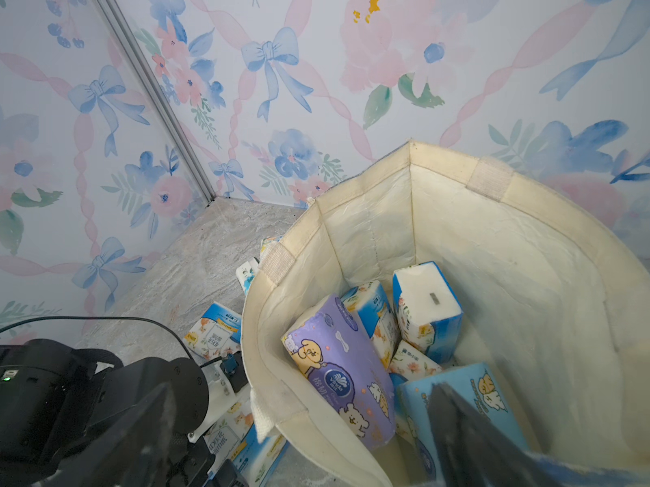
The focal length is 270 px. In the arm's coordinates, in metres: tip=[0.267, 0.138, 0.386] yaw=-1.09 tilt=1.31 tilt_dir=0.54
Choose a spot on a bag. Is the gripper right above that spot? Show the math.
Bag: at (578, 328)
Spot straight below the gripper: (352, 480)
Error right in the image ≈ 0.195 m
Error up in the image ≈ 0.088 m
Image right, in the arm's axes = (cos(yaw), sin(yaw)) = (cos(-1.09), sin(-1.09)) = (0.462, -0.887)
Image up, in the arm's axes = (-sin(yaw), cos(yaw)) = (0.887, 0.462)
Move = error right · image right + error up · image up = 0.195 · (0.462, -0.887) + 0.088 · (0.887, 0.462) = (0.168, -0.132) m
Goal = tip + move = (0.267, 0.138) + (0.168, -0.132) = (0.435, 0.006) m
Length of the move = √(0.168² + (-0.132)²) = 0.214 m
Lined up (within 0.02 m)? 0.214 ≥ 0.02, so no
